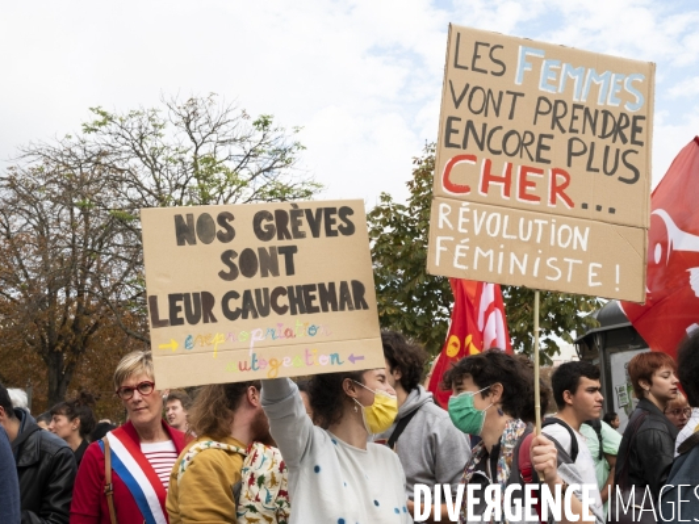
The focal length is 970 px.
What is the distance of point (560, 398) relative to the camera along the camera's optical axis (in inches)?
239

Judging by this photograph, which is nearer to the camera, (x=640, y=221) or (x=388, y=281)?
(x=640, y=221)

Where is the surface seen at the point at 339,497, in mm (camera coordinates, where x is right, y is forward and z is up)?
(-36, 3493, -850)

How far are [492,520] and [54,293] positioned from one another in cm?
2387

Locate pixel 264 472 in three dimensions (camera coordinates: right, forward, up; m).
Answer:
(-0.34, 3.83, -0.83)

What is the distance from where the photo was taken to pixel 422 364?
17.8ft

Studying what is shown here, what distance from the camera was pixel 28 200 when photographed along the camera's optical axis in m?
26.2

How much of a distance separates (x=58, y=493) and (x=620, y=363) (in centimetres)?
1324

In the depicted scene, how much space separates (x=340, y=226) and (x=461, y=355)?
16.6 ft

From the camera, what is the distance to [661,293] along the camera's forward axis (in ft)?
18.8

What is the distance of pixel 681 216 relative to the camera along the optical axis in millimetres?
5952

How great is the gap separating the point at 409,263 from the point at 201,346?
13.9 metres

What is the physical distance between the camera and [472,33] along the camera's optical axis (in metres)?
3.93

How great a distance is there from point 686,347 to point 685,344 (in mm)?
25

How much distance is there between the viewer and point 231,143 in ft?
81.7

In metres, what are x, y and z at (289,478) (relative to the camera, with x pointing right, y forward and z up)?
(-0.22, 3.57, -0.80)

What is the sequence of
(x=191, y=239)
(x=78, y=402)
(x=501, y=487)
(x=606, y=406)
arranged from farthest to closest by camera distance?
(x=606, y=406)
(x=78, y=402)
(x=501, y=487)
(x=191, y=239)

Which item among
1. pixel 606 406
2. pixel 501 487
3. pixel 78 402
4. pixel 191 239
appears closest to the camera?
pixel 191 239

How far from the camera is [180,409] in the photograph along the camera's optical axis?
675 centimetres

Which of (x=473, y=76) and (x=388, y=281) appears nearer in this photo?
(x=473, y=76)

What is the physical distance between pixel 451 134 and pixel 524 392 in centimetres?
148

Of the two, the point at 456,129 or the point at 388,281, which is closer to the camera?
the point at 456,129

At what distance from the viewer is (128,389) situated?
4819 mm
